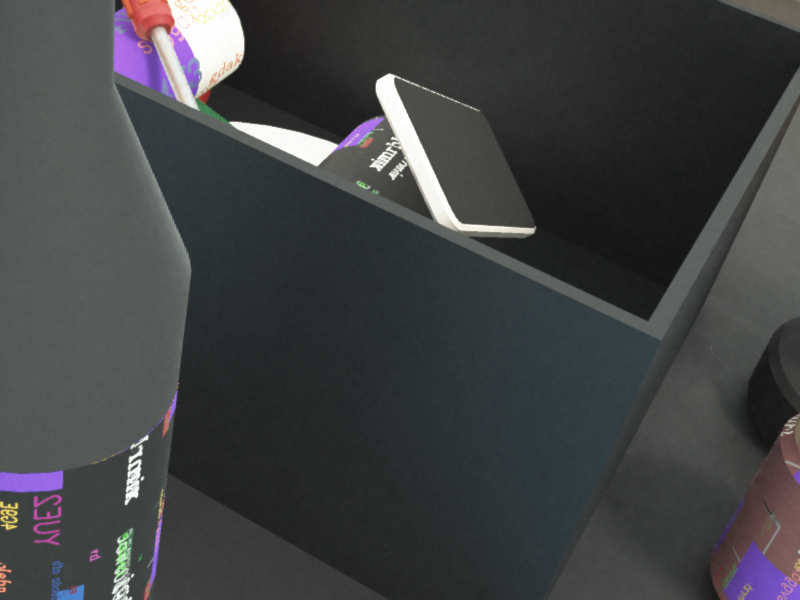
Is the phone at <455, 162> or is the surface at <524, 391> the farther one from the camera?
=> The phone at <455, 162>
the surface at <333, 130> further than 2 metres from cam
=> No
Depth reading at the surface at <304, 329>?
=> 0.404 metres
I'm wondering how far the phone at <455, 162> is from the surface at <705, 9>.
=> 0.183 metres
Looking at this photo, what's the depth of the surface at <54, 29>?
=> 0.230 metres
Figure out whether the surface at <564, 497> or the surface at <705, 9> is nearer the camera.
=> The surface at <564, 497>
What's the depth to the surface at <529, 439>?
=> 0.380 metres
